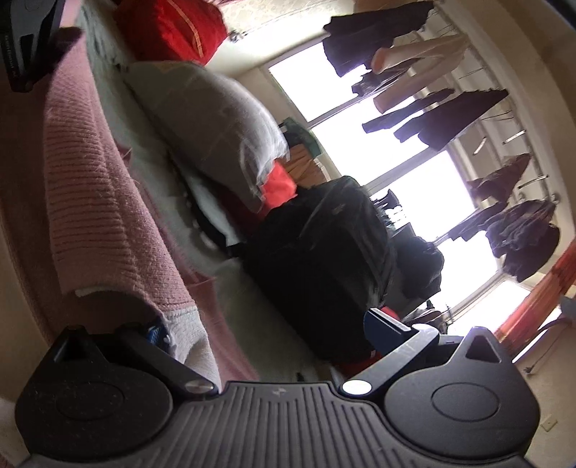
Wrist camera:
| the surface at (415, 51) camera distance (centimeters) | 110.9 |
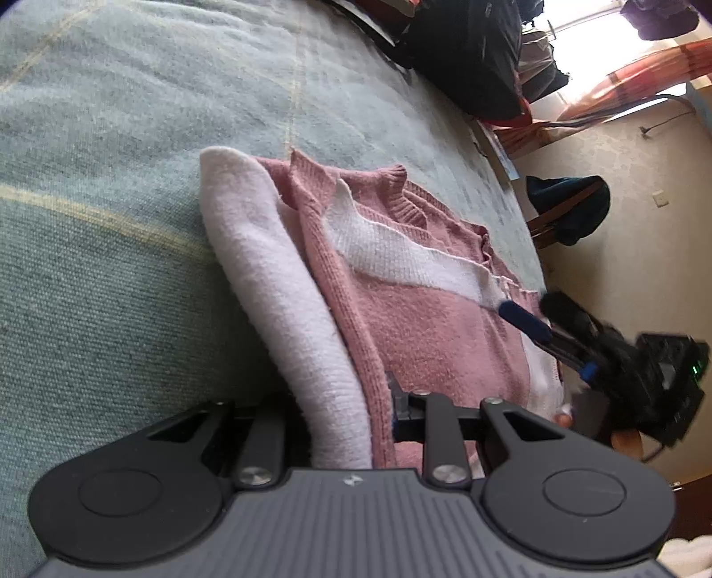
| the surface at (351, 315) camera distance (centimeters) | 11.0 |
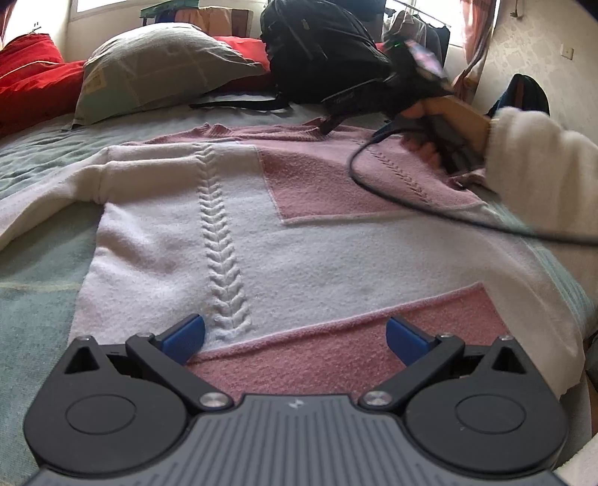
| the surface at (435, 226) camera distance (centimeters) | 25.1 |
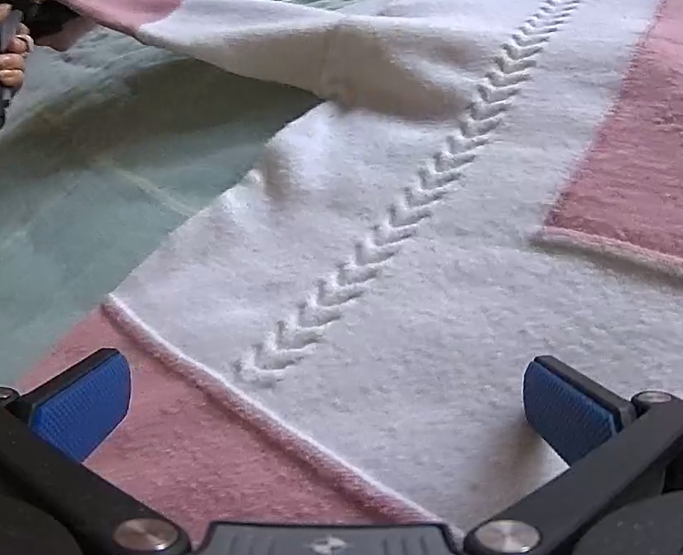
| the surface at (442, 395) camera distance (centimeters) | 16.8 |
